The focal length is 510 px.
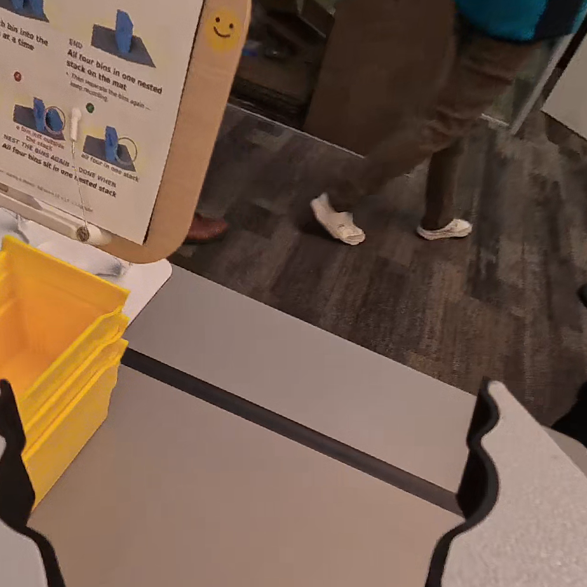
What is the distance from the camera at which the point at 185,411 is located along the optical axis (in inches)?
19.25

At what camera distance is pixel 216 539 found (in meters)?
0.40

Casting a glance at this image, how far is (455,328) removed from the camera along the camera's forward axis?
6.482 ft

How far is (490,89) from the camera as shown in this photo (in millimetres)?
1817

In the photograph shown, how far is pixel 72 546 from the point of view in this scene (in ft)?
1.17

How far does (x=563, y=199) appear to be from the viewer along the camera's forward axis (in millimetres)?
3196

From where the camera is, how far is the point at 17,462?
0.09m

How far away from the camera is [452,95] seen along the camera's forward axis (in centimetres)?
184.1
